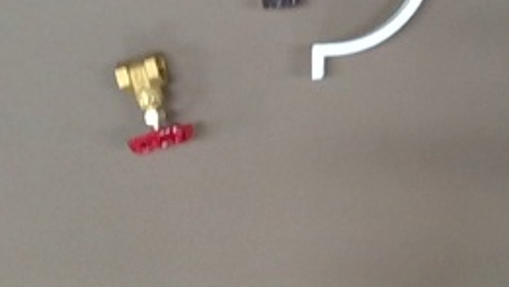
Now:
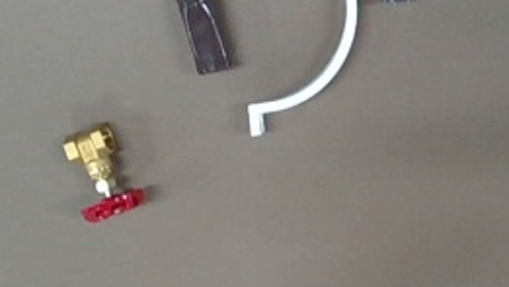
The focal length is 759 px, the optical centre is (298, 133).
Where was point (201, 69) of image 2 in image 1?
[267, 4]
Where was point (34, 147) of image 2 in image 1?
[82, 71]
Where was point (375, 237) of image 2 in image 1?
[426, 195]
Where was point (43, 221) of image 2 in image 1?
[85, 149]
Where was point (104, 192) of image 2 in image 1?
[152, 124]
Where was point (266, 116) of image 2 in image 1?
[328, 59]
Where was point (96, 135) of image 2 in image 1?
[150, 64]
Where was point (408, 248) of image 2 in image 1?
[459, 211]
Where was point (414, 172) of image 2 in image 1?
[474, 132]
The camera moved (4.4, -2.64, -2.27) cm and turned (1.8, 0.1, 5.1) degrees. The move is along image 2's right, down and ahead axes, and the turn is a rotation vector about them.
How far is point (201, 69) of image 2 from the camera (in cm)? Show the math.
In image 1: (267, 4)
Lens distortion: small
With the camera's turn undone = (267, 4) rotated by (-1.8, -0.1, -5.1) degrees = (256, 32)
Parallax in x = 256 - 201 = 55 px
Pixels from centre = 256 - 298 = -42 px
Depth = (focal length * move right - pixels from centre * move ahead) / parallax = (759 * 4.4 - (-42) * (-2.27)) / 55 = (3339.6 - 95.34) / 55 = 3244.26 / 55 = 59.0 cm
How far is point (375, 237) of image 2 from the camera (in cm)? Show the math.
In image 1: (426, 195)
Lens distortion: small
With the camera's turn undone = (426, 195) rotated by (-1.8, -0.1, -5.1) degrees = (431, 207)
Parallax in x = 431 - 375 = 56 px
Pixels from centre = 431 - 298 = 133 px
Depth = (focal length * move right - pixels from centre * move ahead) / parallax = (759 * 4.4 - 133 * (-2.27)) / 56 = (3339.6 - (-301.91)) / 56 = 3641.51 / 56 = 65.0 cm
